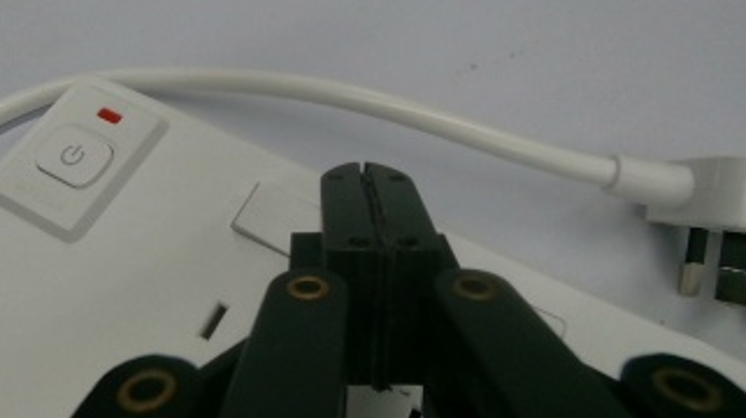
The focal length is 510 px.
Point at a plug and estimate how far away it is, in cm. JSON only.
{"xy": [735, 219], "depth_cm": 10.9}
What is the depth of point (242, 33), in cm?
17.9
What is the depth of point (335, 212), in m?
0.087
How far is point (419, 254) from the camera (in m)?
0.076
